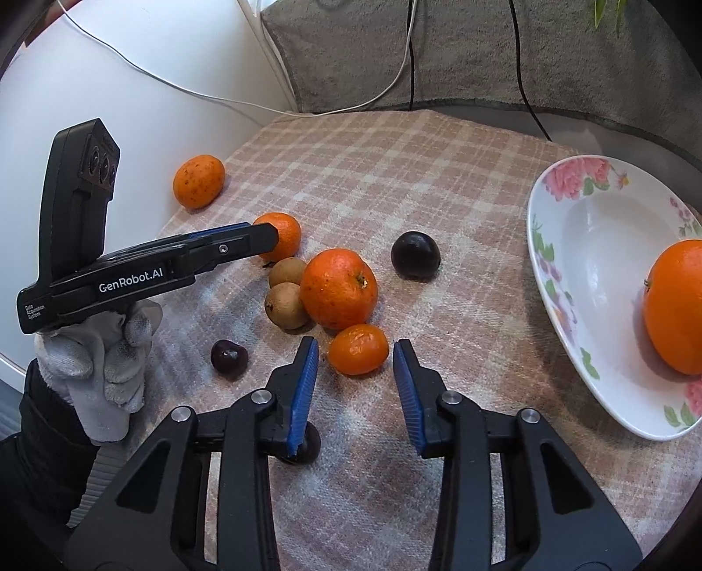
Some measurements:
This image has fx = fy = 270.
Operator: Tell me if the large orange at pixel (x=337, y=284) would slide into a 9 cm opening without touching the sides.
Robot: yes
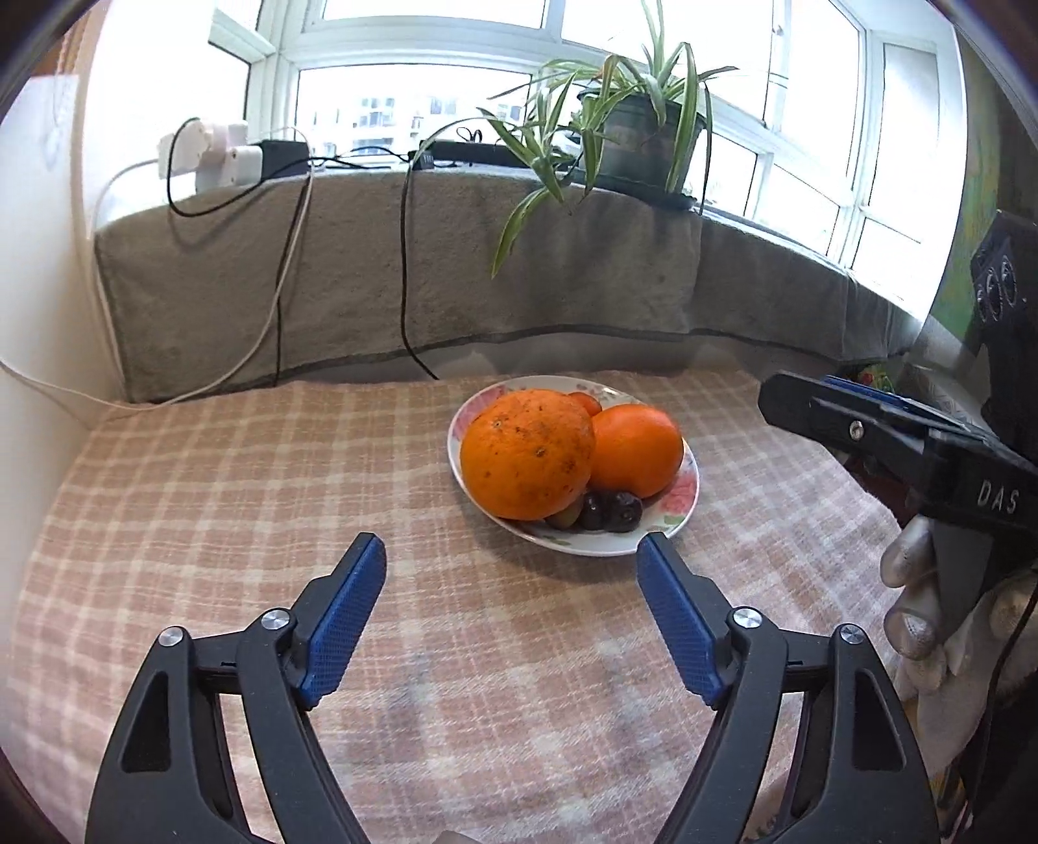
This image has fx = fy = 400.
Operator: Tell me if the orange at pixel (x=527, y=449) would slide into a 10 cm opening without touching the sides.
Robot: yes
